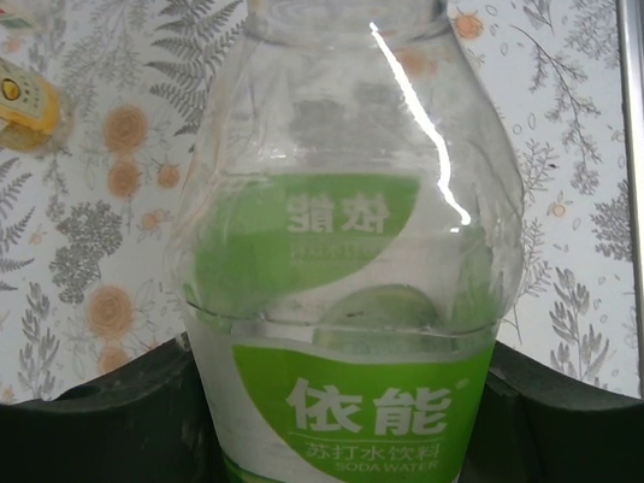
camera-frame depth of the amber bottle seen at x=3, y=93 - 331 millimeters
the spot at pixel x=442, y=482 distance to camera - 88 millimeters
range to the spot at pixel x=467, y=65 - 325 millimeters
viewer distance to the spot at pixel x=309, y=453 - 81 millimeters
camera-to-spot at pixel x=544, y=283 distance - 310 millimeters
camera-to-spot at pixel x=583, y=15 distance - 321 millimeters
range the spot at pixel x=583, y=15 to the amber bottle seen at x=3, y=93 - 407 millimeters
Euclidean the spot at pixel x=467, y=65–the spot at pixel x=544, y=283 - 158 millimeters
